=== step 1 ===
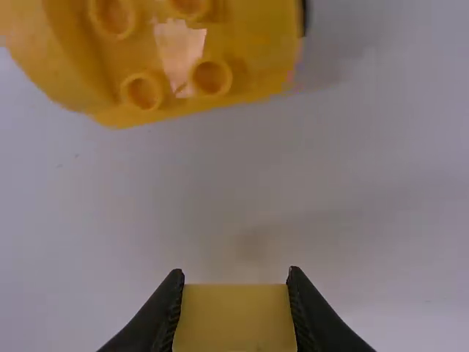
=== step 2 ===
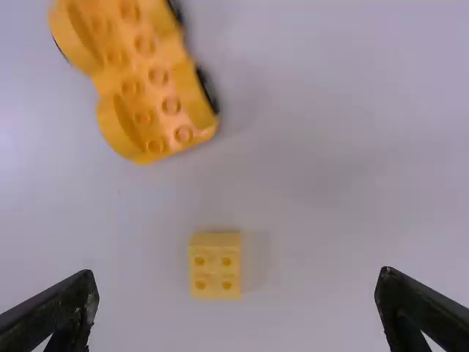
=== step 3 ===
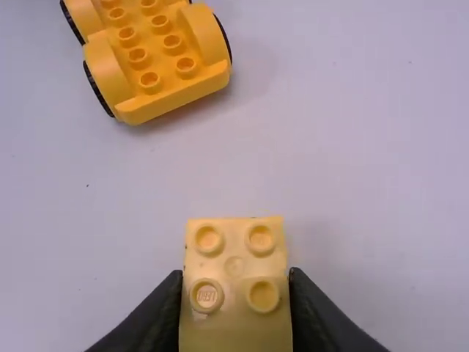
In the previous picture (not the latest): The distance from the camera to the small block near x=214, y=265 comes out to 17 cm.
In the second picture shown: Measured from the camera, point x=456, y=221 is 18 cm away.
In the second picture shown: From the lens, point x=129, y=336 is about 21 cm away.
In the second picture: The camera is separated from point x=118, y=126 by 14 cm.
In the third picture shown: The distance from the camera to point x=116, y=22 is 13 cm.
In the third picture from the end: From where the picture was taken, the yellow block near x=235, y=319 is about 8 cm away.
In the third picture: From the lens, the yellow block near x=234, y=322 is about 8 cm away.
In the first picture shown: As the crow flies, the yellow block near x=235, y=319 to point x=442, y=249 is 9 cm.
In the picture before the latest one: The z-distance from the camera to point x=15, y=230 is 19 cm.
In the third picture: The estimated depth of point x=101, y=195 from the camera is 12 cm.
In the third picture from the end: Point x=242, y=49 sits 6 cm from the camera.
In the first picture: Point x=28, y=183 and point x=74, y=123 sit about 3 cm from each other.
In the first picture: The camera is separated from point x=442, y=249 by 11 cm.
